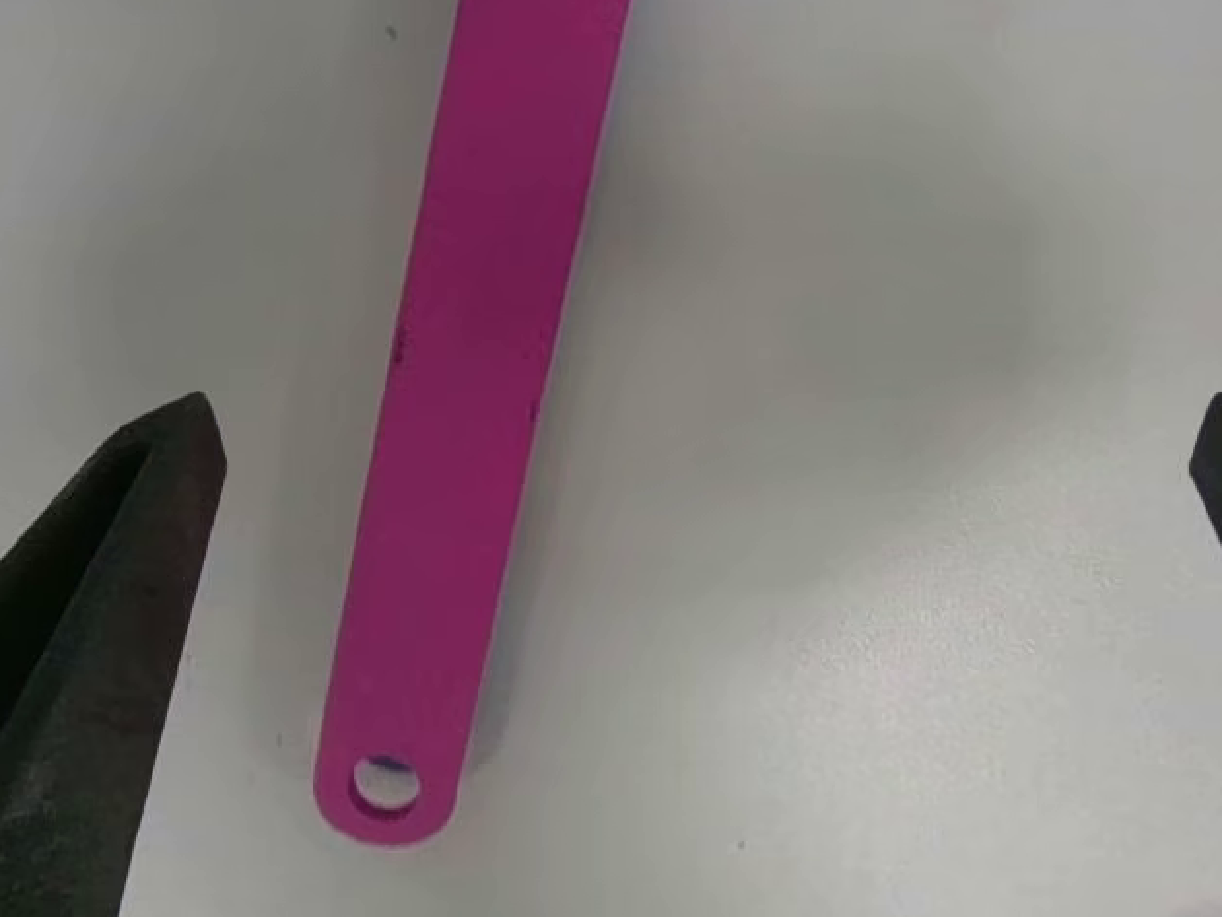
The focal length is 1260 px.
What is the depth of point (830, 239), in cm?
16.7
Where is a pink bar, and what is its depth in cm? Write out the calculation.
Location: (543, 6)
Opposite edges: (397, 323), (550, 354)
Size in the image = √((550 − 397)² + (354 − 323)²) = 156 px
Actual size ≈ 1.9 cm
Depth = focal length × actual size / size in the image = 1260 × 1.9 / 156 = 15.3 cm
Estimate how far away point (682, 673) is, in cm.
18.0
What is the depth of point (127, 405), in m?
0.172
